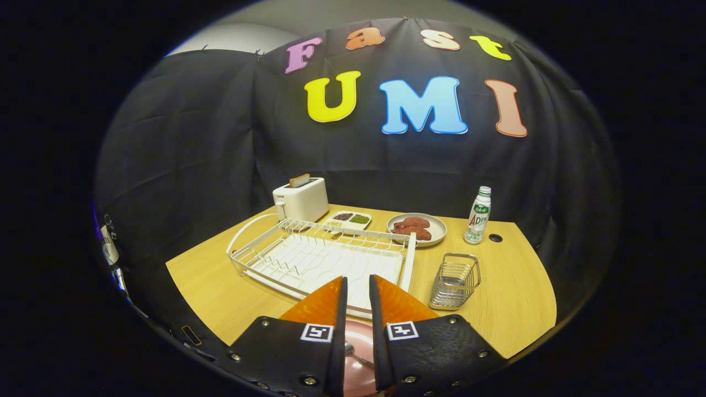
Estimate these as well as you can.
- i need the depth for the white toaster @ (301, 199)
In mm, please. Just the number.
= 593
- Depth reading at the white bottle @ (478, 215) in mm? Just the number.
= 438
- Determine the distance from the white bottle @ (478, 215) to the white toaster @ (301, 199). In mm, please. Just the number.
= 563
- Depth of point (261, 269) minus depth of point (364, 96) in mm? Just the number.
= -251
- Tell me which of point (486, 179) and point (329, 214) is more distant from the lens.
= point (329, 214)
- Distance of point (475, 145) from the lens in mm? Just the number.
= 542
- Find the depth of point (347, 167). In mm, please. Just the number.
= 795
